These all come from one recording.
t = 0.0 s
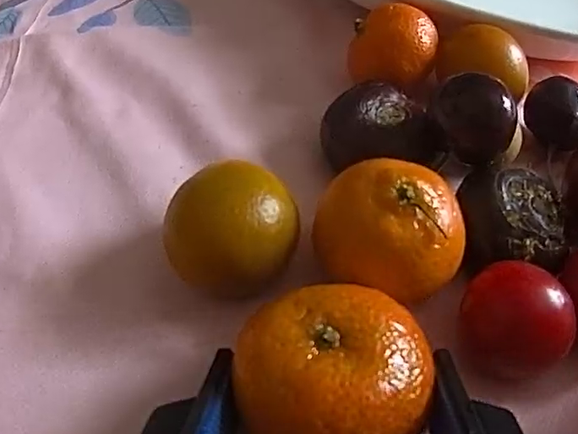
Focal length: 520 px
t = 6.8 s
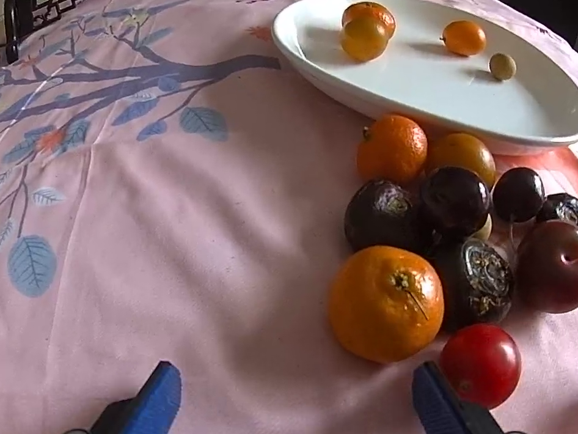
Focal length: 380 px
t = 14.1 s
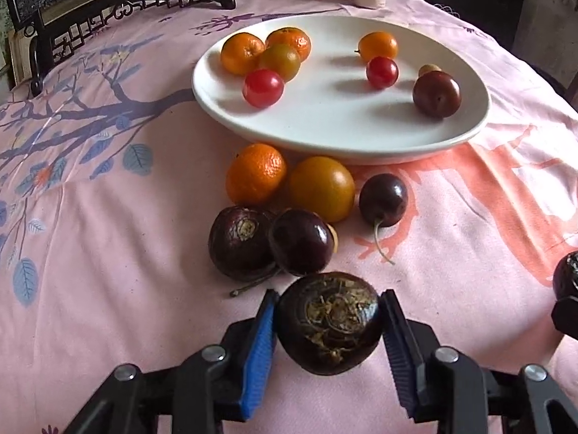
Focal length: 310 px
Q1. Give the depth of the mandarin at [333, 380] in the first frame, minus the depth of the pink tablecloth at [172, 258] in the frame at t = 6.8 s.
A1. -2.4 in

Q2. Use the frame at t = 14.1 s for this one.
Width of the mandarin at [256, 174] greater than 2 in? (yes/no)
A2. No

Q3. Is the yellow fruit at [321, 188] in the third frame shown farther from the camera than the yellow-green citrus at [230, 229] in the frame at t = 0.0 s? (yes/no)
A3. Yes

